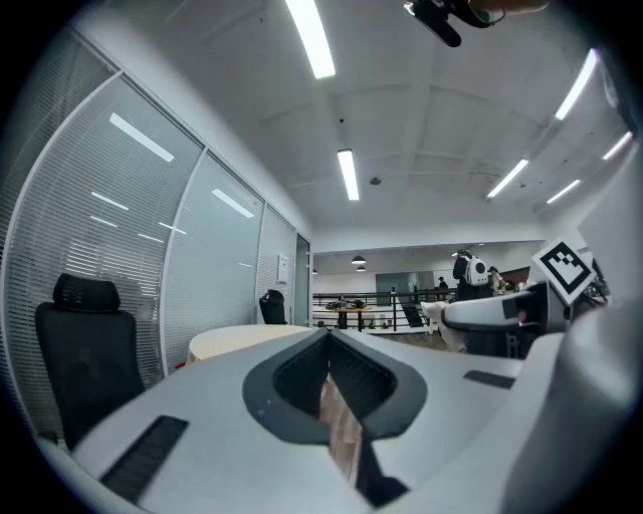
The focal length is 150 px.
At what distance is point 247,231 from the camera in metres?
1.709

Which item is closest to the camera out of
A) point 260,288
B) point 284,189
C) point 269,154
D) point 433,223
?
point 260,288

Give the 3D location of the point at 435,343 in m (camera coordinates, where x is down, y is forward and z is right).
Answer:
(1.676, 2.247, 2.119)

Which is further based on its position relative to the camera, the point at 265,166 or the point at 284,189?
the point at 284,189

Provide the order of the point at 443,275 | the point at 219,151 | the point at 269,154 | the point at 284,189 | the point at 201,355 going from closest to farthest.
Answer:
1. the point at 201,355
2. the point at 219,151
3. the point at 269,154
4. the point at 284,189
5. the point at 443,275

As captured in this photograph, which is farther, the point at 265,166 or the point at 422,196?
the point at 422,196

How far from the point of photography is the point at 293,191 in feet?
9.918

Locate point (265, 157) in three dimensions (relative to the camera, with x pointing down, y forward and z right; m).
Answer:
(-1.538, 2.036, -0.899)

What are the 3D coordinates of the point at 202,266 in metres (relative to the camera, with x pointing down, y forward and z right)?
(0.095, 1.108, -1.047)

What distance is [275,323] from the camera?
1.534 metres

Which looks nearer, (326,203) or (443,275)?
(326,203)

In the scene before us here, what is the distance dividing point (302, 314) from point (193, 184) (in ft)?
10.344

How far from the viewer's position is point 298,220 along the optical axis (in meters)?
3.238

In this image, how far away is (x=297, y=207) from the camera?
126.12 inches

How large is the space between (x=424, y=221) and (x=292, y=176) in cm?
339.1

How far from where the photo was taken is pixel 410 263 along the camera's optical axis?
16.580 feet

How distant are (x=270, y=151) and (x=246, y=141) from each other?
61.2 centimetres

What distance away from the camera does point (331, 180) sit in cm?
316.8

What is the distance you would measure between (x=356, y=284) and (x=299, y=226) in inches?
121.32

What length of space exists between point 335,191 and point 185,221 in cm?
319.4

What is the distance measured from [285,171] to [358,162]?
4.884 ft

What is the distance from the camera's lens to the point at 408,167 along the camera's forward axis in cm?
284.6

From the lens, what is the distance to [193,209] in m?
1.020
